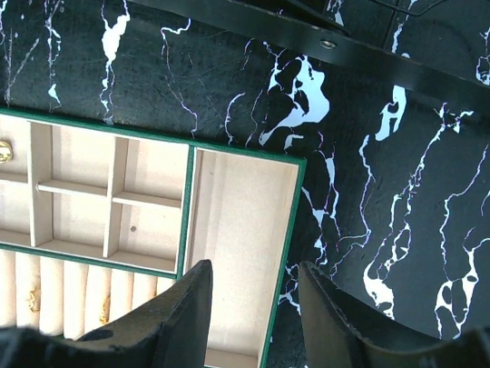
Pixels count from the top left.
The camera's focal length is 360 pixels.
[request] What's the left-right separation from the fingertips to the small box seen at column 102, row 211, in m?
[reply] 0.103 m to the left.
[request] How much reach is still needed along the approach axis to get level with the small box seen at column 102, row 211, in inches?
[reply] 3.1 in.
